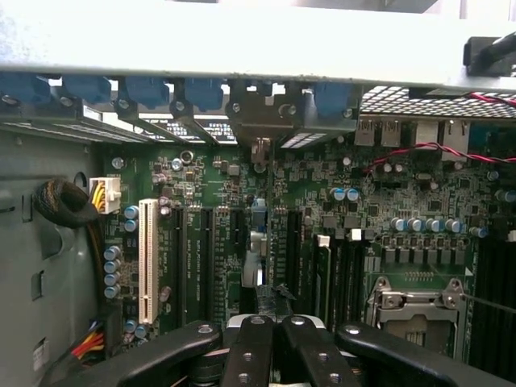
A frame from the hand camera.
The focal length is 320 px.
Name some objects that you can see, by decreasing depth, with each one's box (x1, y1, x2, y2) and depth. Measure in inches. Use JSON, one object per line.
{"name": "black RAM slot", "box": [199, 208, 215, 321], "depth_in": 8.9}
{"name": "black RAM slot", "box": [286, 210, 302, 313], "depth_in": 8.9}
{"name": "blue capacitor", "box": [135, 325, 148, 339], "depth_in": 8.9}
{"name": "blue capacitor", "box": [124, 319, 138, 334], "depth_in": 8.9}
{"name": "black RAM slot", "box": [169, 208, 187, 327], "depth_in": 8.8}
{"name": "blue capacitor", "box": [104, 285, 120, 299], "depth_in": 8.8}
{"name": "blue capacitor", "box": [104, 272, 120, 286], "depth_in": 8.8}
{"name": "blue capacitor", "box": [103, 246, 121, 260], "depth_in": 8.8}
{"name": "blue capacitor", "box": [104, 260, 120, 274], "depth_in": 8.7}
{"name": "blue capacitor", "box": [331, 188, 346, 201], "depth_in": 8.7}
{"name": "blue capacitor", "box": [345, 188, 360, 202], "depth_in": 8.7}
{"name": "blue capacitor", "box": [123, 219, 138, 232], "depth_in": 8.7}
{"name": "blue capacitor", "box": [123, 206, 139, 220], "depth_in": 8.7}
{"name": "white PCI slot", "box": [139, 199, 159, 324], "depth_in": 8.6}
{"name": "white power connector", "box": [89, 177, 122, 214], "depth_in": 8.4}
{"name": "blue plastic clip", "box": [314, 82, 352, 118], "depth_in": 4.1}
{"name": "blue plastic clip", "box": [62, 75, 111, 104], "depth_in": 4.1}
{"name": "blue plastic clip", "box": [185, 78, 223, 112], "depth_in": 4.1}
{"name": "blue plastic clip", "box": [0, 73, 51, 105], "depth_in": 4.1}
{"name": "blue plastic clip", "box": [125, 76, 170, 110], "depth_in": 4.0}

